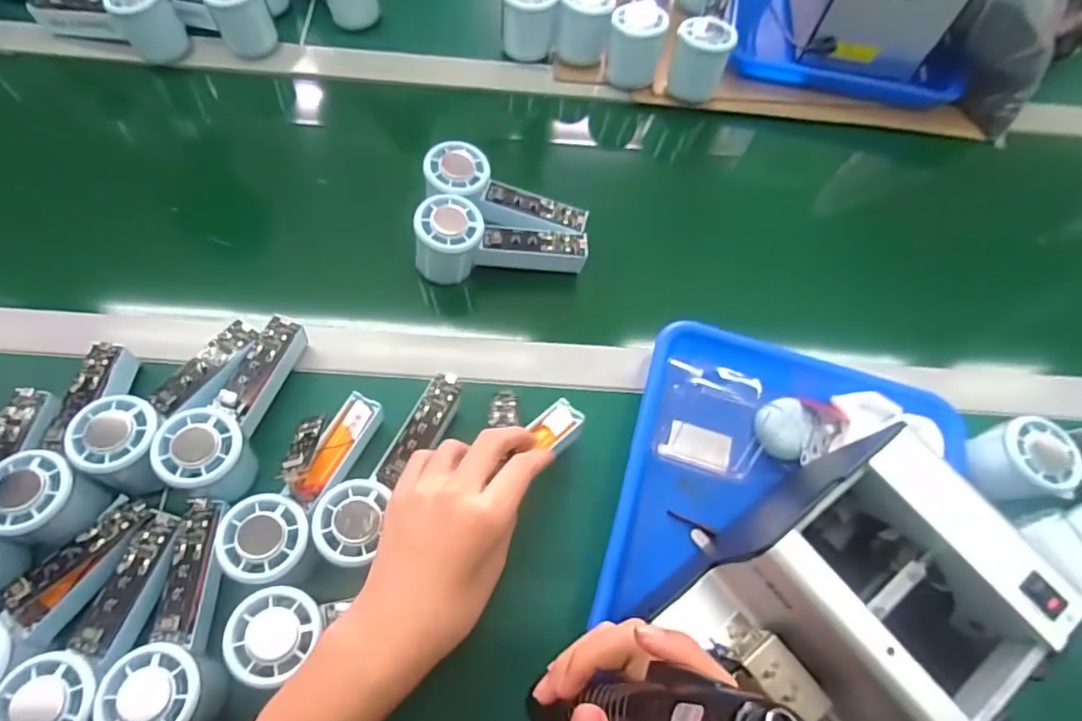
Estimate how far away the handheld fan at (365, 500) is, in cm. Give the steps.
Edge pixels: (439, 374), (328, 563)
Physical size ≈ 15.9 cm
Size in the image = √((439 - 328)² + (563 - 374)²) = 219 px
Focal length ≈ 560 px
Depth = focal length × physical size / size in the image = 560 × 15.9 / 219 = 40.7 cm
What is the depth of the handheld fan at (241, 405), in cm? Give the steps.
Edge pixels: (278, 315), (208, 499)
Physical size ≈ 14.8 cm
Size in the image = √((278 - 208)² + (499 - 315)²) = 197 px
Depth = focal length × physical size / size in the image = 560 × 14.8 / 197 = 42.1 cm
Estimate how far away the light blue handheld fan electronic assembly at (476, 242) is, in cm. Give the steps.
Edge pixels: (415, 239), (587, 239)
Physical size ≈ 15.2 cm
Size in the image = 587 - 415 = 172 px
Depth = focal length × physical size / size in the image = 560 × 15.2 / 172 = 49.5 cm
